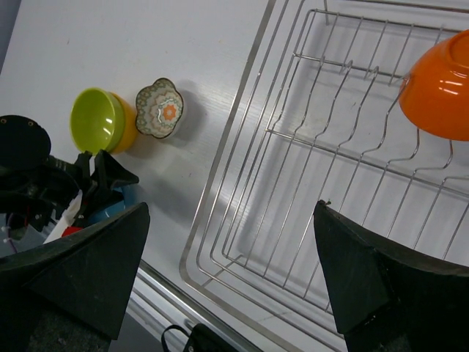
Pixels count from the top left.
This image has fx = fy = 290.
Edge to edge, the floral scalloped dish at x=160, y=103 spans 0.08m.
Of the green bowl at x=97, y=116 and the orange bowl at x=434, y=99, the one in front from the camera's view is the orange bowl.
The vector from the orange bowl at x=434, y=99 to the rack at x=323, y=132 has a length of 0.14m.
